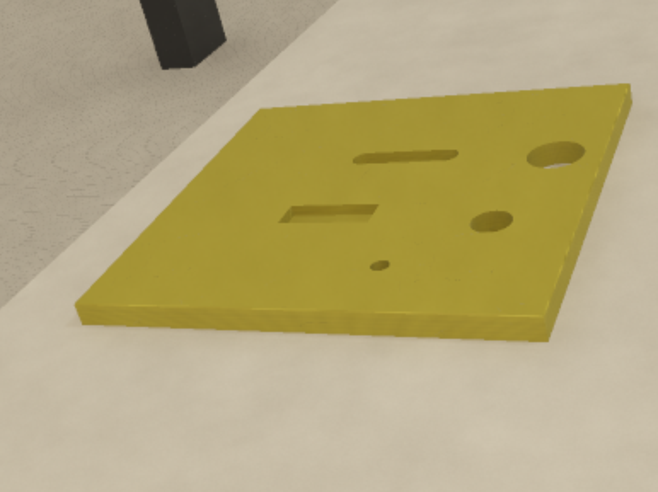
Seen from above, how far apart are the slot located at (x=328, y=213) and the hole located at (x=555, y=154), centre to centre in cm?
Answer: 10.6 centimetres.
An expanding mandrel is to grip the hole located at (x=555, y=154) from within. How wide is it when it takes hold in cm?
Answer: 2.6 centimetres.
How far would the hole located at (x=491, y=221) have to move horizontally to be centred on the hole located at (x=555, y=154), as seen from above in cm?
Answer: 6.1 centimetres.
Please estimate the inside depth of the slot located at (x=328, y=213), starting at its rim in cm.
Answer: 0.5 centimetres.
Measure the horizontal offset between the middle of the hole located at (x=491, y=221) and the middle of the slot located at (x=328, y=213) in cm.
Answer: 7.9 centimetres.
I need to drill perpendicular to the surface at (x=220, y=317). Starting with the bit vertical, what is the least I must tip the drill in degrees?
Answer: 89 deg.
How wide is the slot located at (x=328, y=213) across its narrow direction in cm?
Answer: 1.6 centimetres.
